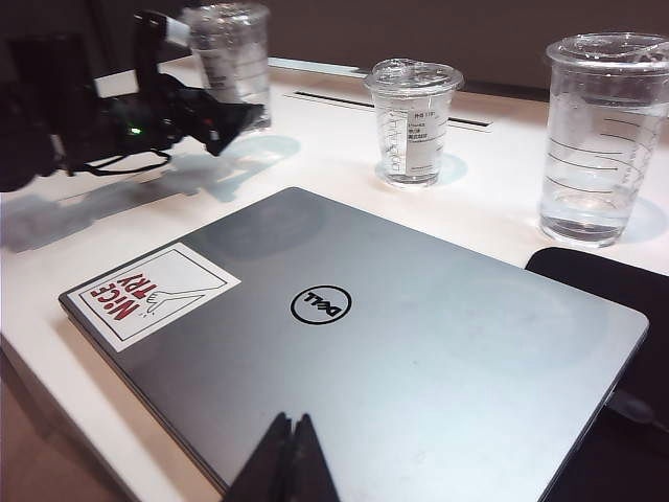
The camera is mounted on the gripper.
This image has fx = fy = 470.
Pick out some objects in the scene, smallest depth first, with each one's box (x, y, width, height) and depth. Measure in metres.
black mouse pad: [526, 248, 143, 254]; 0.221 m
silver Dell laptop: [60, 188, 587, 314]; 0.255 m
clear plastic cup: [539, 32, 130, 215]; 0.312 m
clear plastic cup: [365, 59, 98, 127]; 0.431 m
clear plastic cup: [182, 2, 89, 127]; 0.460 m

